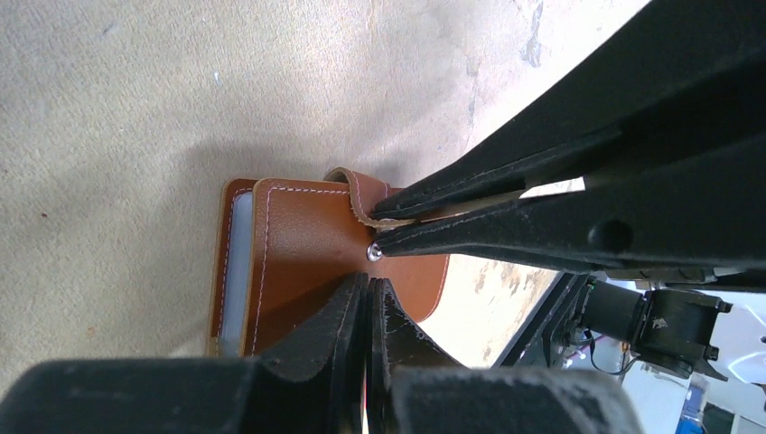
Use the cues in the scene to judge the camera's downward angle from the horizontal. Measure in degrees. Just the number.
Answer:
41
